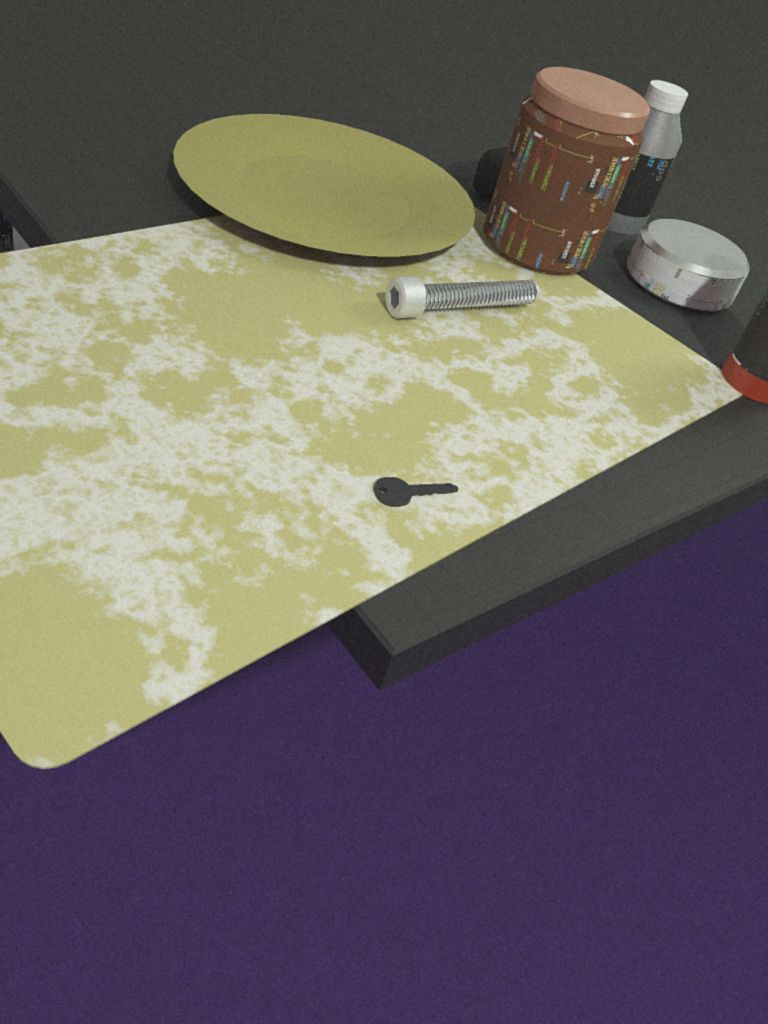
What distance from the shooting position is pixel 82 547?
37.6 cm

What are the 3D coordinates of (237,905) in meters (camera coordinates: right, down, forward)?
(-0.191, 0.512, 1.181)

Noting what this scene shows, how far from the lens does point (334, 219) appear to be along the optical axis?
0.638 meters

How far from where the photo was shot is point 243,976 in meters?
1.120

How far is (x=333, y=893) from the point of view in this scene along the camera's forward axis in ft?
4.003

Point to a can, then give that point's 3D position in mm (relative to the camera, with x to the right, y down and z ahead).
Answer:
[687,265], at (216, -176, 647)

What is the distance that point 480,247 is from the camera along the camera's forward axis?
667mm

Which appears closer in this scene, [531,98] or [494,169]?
[531,98]

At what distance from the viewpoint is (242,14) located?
3.103 feet

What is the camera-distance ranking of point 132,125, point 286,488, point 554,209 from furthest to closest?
point 132,125 → point 554,209 → point 286,488

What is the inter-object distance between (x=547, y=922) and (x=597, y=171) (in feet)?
3.391

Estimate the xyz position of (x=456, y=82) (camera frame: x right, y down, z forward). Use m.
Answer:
(0.075, -0.445, 0.941)

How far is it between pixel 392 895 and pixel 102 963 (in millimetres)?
379

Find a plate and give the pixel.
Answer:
[324,185]

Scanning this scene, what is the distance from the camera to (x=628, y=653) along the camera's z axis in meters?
1.665

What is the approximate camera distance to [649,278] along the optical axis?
0.667 meters

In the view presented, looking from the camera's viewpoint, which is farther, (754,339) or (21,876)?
(21,876)

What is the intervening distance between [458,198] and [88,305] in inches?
12.25

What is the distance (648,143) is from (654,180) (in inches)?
1.24
